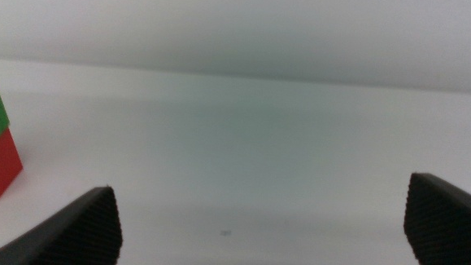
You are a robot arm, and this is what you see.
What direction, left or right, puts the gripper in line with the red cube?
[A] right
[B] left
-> B
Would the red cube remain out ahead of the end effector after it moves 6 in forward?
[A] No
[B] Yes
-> B
